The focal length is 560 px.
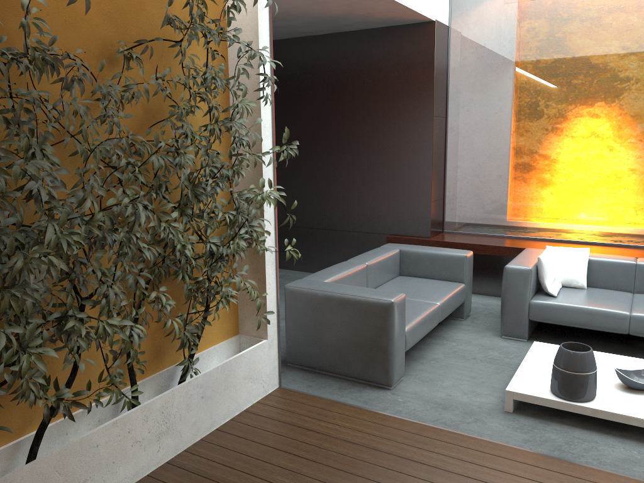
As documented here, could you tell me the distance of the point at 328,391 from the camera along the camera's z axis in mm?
3930

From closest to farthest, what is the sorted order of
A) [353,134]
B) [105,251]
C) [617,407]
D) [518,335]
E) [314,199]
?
[105,251] → [617,407] → [518,335] → [353,134] → [314,199]

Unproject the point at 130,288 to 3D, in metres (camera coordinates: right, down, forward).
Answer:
(-1.06, 0.26, 3.08)

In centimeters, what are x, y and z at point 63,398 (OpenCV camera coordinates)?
(-121, 73, 260)

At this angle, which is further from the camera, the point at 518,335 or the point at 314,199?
the point at 314,199

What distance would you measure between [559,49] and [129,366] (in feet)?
17.5

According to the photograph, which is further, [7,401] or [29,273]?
[7,401]

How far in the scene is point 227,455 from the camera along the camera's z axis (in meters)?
3.12

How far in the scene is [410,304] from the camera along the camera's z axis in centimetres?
464

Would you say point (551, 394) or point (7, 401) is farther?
point (551, 394)

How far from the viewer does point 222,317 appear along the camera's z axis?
3778 millimetres

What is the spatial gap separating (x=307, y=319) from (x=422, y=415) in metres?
1.09

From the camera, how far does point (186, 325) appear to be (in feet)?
10.7

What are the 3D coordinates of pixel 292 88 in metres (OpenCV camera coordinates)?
(-0.37, -1.95, 7.09)

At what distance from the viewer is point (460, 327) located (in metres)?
5.21

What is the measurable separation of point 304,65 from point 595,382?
504 cm

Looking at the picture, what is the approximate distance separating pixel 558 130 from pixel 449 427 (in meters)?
3.94

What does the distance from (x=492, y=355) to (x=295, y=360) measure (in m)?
1.61

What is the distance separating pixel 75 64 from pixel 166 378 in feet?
6.15

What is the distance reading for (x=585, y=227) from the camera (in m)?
6.06

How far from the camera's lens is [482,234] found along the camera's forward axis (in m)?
6.64

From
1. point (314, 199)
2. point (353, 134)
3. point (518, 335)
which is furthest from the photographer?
point (314, 199)

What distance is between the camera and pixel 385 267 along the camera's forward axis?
5304 mm
